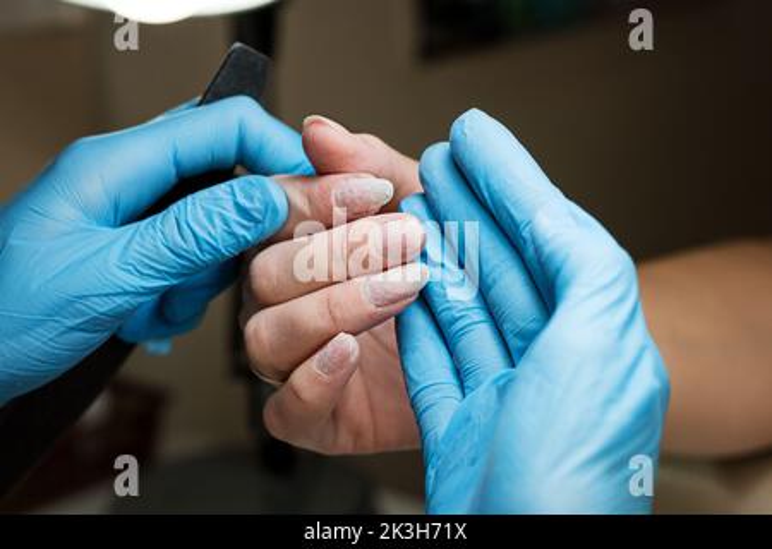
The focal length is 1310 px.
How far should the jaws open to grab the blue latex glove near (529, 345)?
8.6 cm

